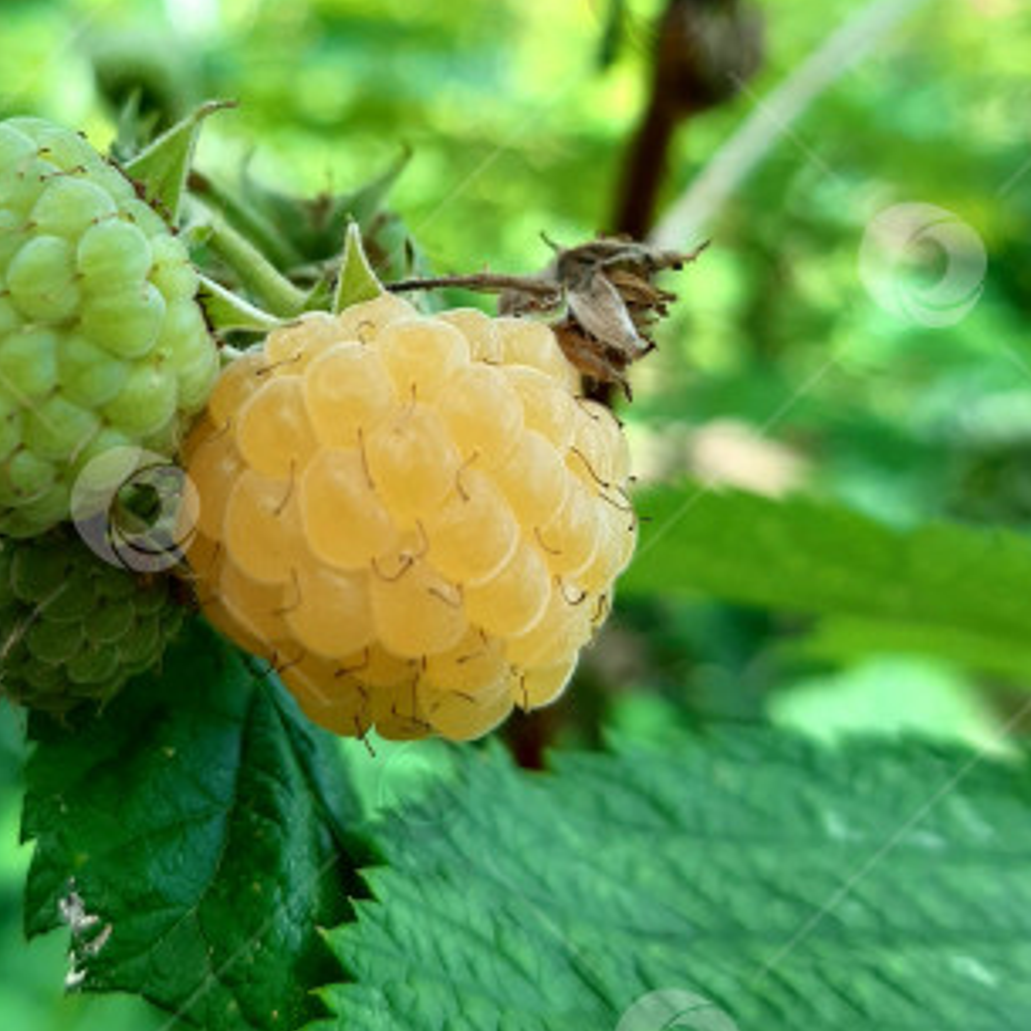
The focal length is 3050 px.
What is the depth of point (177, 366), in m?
0.132
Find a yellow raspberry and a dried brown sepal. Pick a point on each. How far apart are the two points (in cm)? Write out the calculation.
Yellow raspberry: at (410, 515), depth: about 13.2 cm
Dried brown sepal: at (586, 302), depth: about 14.0 cm
Gap in the image plane: about 1.2 cm
Depth gap = 14.0 - 13.2 = 0.8 cm
Distance = sqrt(gap in the image plane^2 + depth gap^2) = sqrt(1.2^2 + 0.8^2) = 1.4 cm
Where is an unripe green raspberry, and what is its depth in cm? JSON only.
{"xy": [1, 332], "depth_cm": 12.9}
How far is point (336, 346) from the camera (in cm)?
13.3
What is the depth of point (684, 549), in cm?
18.4
